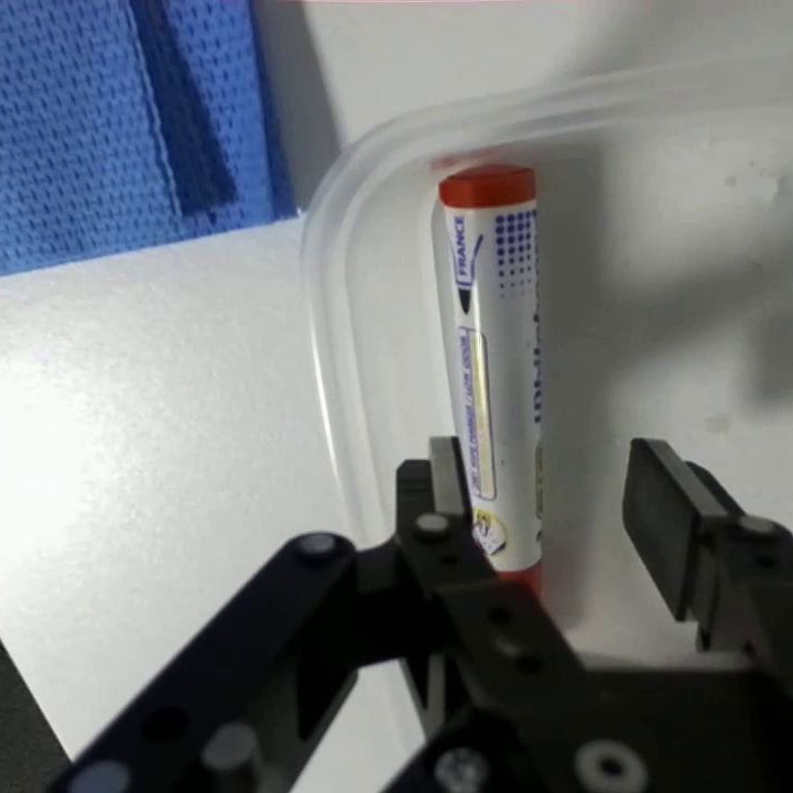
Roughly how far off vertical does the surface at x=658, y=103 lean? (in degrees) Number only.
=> 90
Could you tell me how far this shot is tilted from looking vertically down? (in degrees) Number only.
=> 26
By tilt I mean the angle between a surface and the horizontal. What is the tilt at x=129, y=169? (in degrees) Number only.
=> 21
